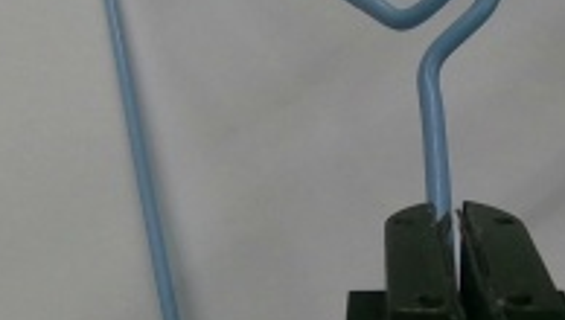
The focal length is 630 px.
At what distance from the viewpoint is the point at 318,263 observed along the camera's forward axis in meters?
0.18

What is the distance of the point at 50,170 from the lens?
21.4cm

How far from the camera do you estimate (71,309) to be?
0.19 meters

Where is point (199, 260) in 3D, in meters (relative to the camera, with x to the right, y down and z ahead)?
(-0.023, 0.030, 0.189)

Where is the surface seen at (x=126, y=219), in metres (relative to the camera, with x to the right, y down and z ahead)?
(-0.046, 0.019, 0.200)

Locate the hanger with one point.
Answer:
(429, 120)

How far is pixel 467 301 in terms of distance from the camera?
8.7 centimetres

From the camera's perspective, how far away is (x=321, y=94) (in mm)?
215

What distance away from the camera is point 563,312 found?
0.235ft

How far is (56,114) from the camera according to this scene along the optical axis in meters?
0.23

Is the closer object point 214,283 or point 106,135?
point 214,283

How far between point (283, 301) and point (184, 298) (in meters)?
0.03

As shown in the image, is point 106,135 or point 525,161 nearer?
point 525,161

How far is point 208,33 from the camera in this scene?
9.33 inches

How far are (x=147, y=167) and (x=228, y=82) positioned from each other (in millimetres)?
40

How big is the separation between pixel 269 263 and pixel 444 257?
102 millimetres

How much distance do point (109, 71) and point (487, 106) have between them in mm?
130
